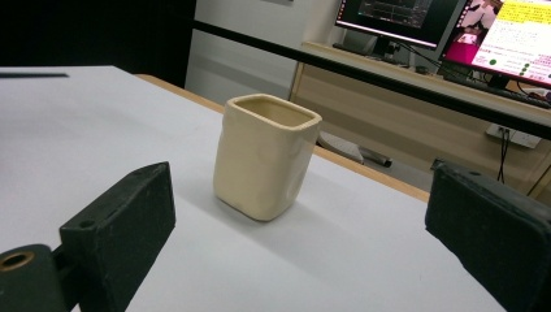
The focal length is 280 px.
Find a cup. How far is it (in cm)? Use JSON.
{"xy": [270, 128], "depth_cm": 23.9}
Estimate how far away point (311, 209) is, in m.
0.328
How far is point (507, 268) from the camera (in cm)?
6.6
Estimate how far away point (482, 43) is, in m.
1.388
